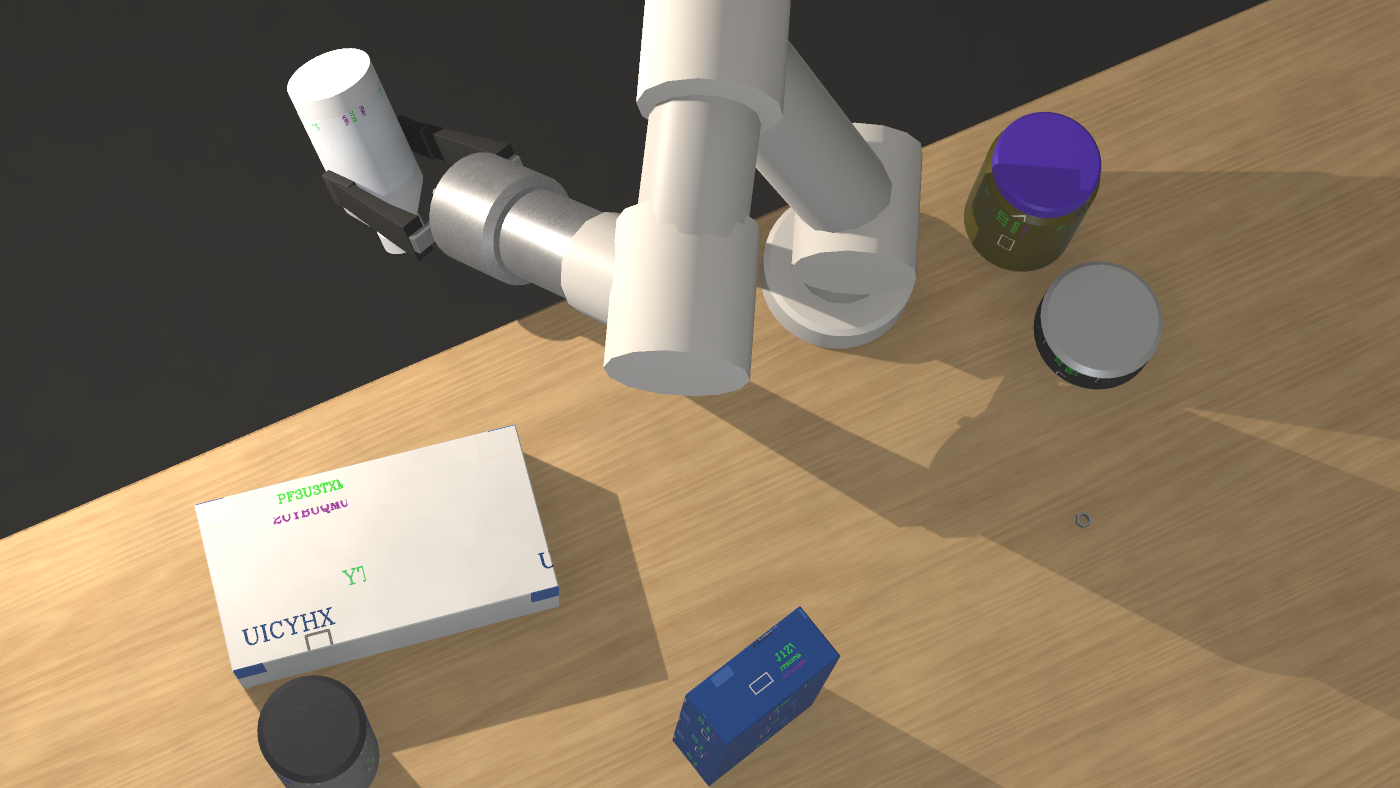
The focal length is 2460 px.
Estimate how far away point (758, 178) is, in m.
2.405
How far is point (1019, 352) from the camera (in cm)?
171.5
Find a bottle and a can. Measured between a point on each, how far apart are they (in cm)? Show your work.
Bottle: pixel (357, 129), depth ≈ 153.0 cm
Can: pixel (1098, 325), depth ≈ 168.7 cm
Offset across the image ≈ 50.0 cm
Depth offset = 168.7 − 153.0 = 15.7 cm
Distance = √(offset across the image² + depth offset²) = √(50.0² + 15.7²) = 52.4 cm
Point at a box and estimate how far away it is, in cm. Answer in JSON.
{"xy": [754, 695], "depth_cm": 146.0}
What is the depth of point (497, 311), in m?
2.350
